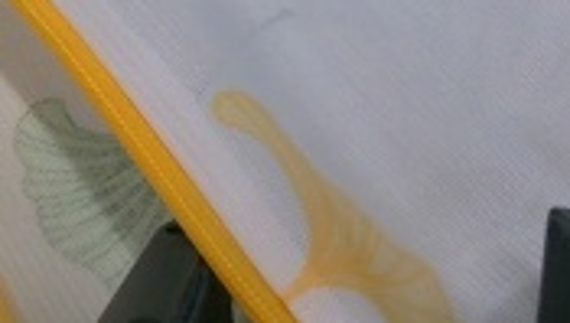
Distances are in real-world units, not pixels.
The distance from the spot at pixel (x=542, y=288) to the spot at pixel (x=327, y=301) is 3.0 cm.
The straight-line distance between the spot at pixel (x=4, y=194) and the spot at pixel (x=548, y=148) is 9.2 cm.
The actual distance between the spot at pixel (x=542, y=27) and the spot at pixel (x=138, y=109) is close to 8.2 cm.
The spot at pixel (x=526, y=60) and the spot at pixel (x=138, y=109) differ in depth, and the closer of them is the spot at pixel (x=138, y=109).
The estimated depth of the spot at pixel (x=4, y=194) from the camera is 12.0 cm.
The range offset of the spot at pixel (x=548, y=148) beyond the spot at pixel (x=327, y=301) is 3.4 cm.
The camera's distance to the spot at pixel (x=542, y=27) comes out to 13.4 cm.
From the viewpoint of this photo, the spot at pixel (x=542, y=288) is 9.1 cm away.
